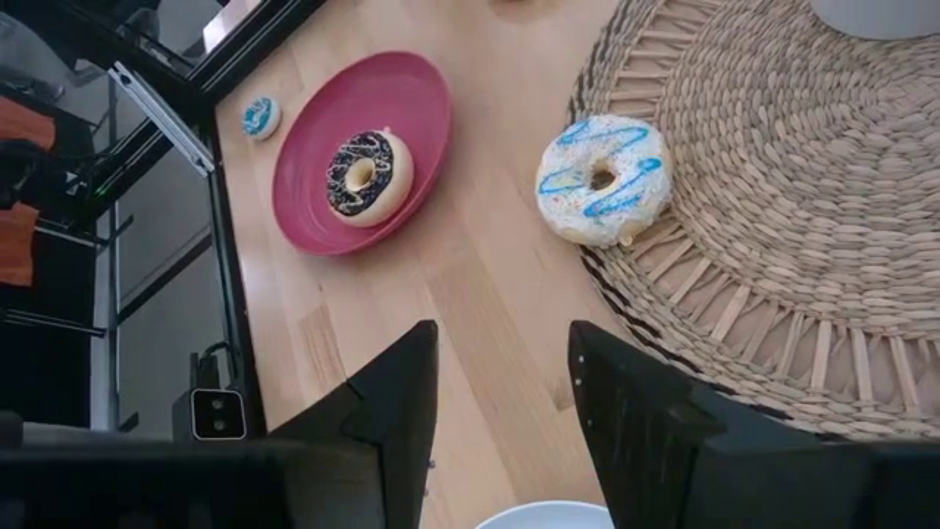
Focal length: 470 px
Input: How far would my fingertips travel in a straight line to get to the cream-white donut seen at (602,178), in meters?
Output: 0.211
